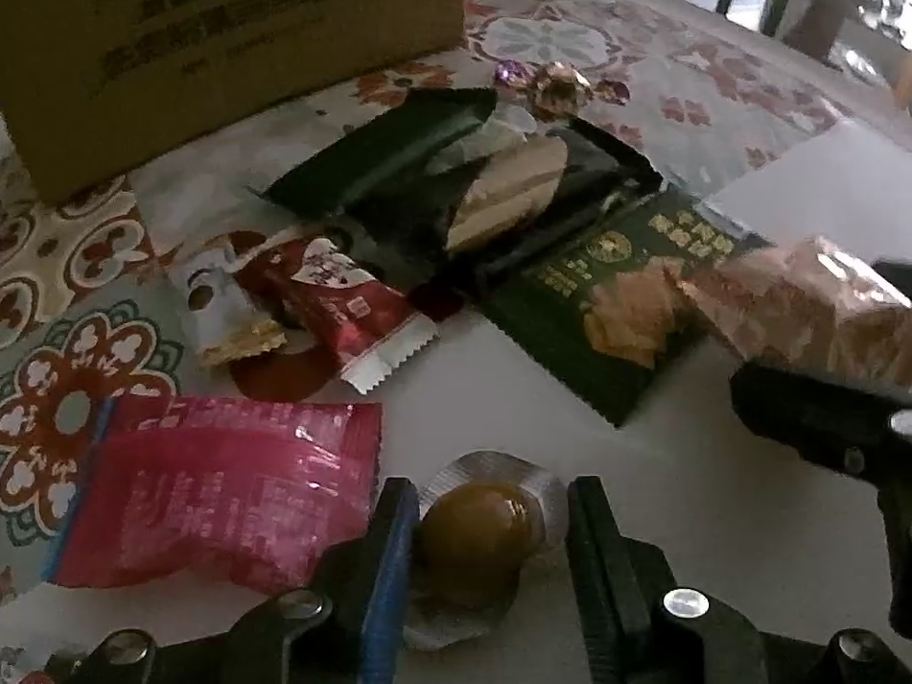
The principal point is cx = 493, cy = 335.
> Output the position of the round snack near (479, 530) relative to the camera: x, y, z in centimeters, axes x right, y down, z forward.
(-0.2, 3.7, 11.3)
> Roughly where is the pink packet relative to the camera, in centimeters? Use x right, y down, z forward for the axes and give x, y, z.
(-5.3, 3.1, 11.3)
